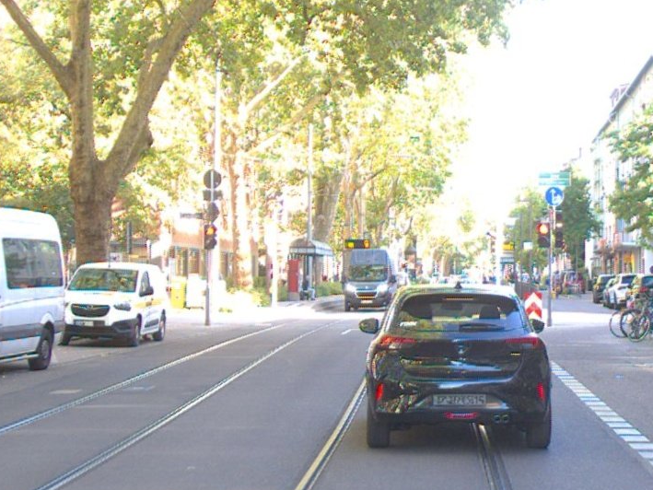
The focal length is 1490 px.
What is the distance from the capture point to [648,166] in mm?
60135

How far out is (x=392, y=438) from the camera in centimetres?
1310

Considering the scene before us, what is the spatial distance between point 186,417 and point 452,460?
4881 millimetres

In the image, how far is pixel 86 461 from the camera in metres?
12.8

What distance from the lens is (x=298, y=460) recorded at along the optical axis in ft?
41.3

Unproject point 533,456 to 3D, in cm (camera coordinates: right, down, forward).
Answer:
(180, 175, 1279)

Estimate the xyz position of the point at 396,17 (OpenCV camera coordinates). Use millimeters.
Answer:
(1987, -6096, 41970)

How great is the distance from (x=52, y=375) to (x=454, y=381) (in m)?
12.9

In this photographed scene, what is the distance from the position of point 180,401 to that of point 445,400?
6.88 m

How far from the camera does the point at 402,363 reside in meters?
12.8

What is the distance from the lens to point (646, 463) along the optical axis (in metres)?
12.5

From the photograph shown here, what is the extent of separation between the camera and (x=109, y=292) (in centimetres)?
3414

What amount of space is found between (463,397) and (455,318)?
683 millimetres

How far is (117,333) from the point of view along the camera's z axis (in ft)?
110

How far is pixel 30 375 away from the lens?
24465 millimetres

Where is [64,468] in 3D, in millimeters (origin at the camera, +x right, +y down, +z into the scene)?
(-2099, 1725, 12349)
